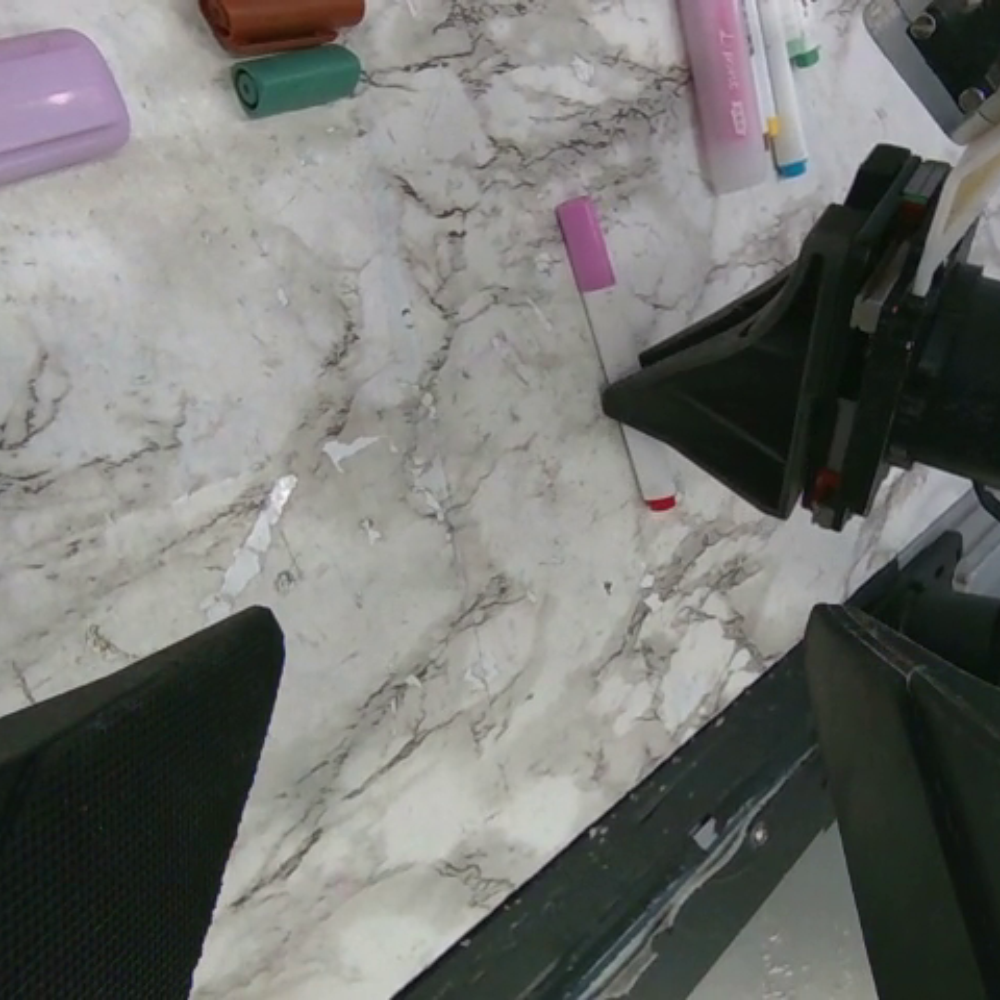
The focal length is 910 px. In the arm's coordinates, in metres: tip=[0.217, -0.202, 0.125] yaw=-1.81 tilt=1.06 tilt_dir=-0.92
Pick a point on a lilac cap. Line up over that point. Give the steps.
Lilac cap: at (3, 109)
Going straight down, the gripper lands at: (201, 546)
Gap right in the picture ≈ -0.044 m
Gap up in the picture ≈ 0.090 m
Picture right, in the arm's axes = (cos(yaw), sin(yaw)) = (cos(-1.81), sin(-1.81)) = (-0.237, -0.972)
Picture up, in the arm's axes = (-sin(yaw), cos(yaw)) = (0.972, -0.237)
Move = gap right × picture right + gap up × picture up = -0.044 × (-0.237, -0.972) + 0.090 × (0.972, -0.237) = (0.098, 0.021) m
New position = tip + move = (0.217, -0.202) + (0.098, 0.021) = (0.315, -0.181) m
Distance to move = √(0.098² + 0.021²) = 0.100 m
Lined up already (within 0.02 m)? 0.100 ≥ 0.02, so no
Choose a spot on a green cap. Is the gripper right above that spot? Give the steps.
Green cap: at (292, 82)
Going straight down, the gripper lands at: (201, 546)
Gap right in the picture ≈ 0.022 m
Gap up in the picture ≈ 0.112 m
Picture right, in the arm's axes = (cos(yaw), sin(yaw)) = (cos(-1.81), sin(-1.81)) = (-0.237, -0.972)
Picture up, in the arm's axes = (-sin(yaw), cos(yaw)) = (0.972, -0.237)
Move = gap right × picture right + gap up × picture up = 0.022 × (-0.237, -0.972) + 0.112 × (0.972, -0.237) = (0.104, -0.048) m
New position = tip + move = (0.217, -0.202) + (0.104, -0.048) = (0.321, -0.250) m
Distance to move = √(0.104² + (-0.048)²) = 0.115 m
Lined up (within 0.02 m)? 0.115 ≥ 0.02, so no
